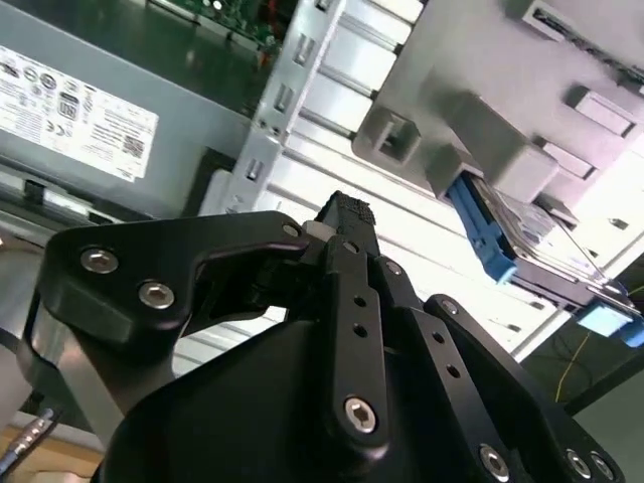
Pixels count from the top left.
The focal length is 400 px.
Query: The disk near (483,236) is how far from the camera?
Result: Roughly 263 mm.
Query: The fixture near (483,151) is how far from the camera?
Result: Roughly 256 mm.
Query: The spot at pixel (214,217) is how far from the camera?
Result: Roughly 104 mm.
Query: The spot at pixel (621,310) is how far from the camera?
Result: Roughly 249 mm.
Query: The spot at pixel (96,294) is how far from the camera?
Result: Roughly 68 mm.
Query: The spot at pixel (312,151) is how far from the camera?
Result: Roughly 365 mm.
